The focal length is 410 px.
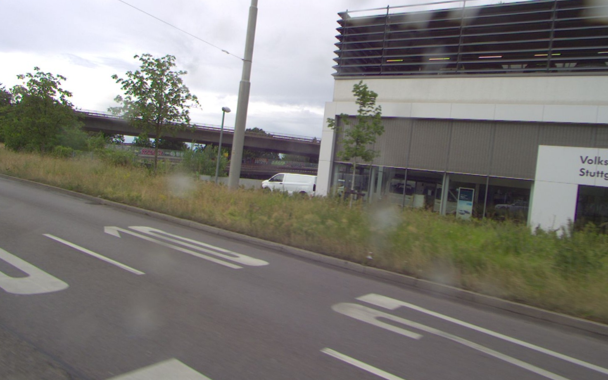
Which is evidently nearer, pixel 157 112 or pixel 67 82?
pixel 157 112

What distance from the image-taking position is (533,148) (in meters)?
21.8

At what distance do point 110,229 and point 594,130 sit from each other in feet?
73.9

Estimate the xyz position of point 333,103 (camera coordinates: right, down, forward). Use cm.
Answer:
(201, -559, 2719)

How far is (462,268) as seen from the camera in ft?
24.8

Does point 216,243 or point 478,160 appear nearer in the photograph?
point 216,243

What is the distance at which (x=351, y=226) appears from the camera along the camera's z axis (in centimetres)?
996

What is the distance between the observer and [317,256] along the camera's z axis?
8.31m

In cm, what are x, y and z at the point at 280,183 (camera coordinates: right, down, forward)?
(-171, -48, 3022)

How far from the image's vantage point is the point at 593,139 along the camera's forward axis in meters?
20.5

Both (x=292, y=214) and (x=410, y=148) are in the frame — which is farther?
(x=410, y=148)

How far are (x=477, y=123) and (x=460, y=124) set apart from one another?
3.05 feet

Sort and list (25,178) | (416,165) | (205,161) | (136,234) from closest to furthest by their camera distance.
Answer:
1. (136,234)
2. (25,178)
3. (416,165)
4. (205,161)

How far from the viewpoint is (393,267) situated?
7699mm

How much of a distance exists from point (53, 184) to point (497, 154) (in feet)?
71.2

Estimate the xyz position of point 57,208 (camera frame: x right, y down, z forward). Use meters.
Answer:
(-6.60, 0.48, 10.97)

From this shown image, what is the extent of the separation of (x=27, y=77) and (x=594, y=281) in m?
28.6

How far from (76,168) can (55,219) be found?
475 inches

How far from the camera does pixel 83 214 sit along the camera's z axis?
10498 mm

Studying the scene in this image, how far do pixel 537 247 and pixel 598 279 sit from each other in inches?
77.1

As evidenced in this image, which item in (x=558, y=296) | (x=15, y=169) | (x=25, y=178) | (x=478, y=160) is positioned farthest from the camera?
(x=478, y=160)

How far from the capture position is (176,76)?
1968 centimetres

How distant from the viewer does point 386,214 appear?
1153 cm
